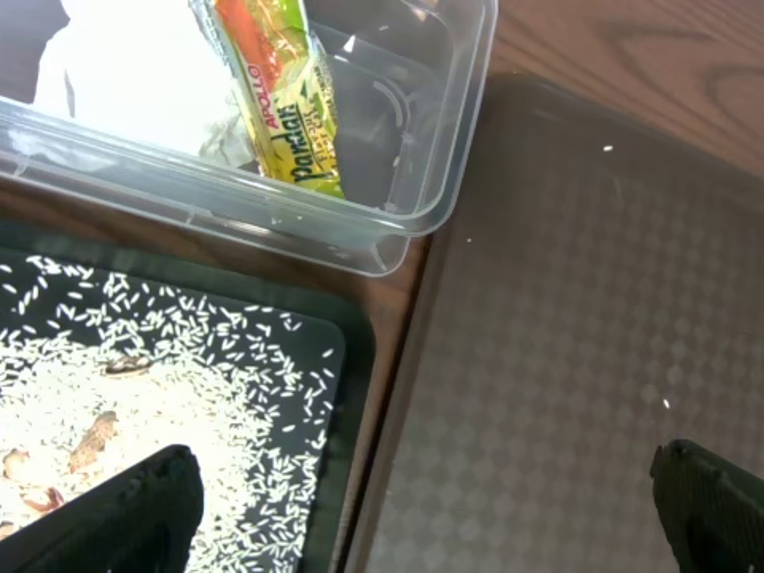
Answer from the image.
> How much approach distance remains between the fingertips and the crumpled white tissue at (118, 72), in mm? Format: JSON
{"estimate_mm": 220}
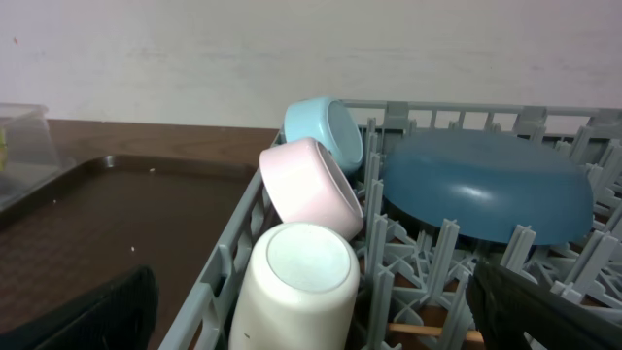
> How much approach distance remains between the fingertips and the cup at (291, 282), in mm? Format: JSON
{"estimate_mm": 41}
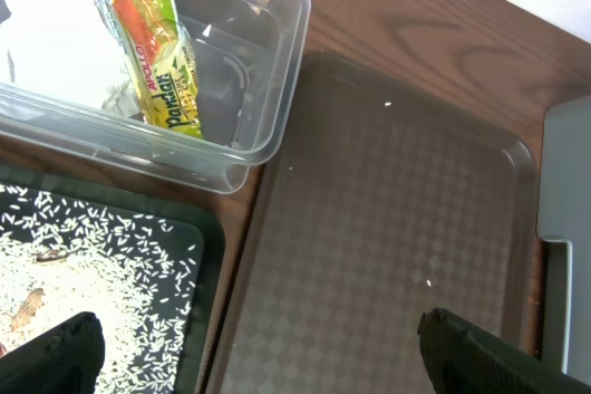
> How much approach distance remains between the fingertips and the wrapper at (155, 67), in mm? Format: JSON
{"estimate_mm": 218}
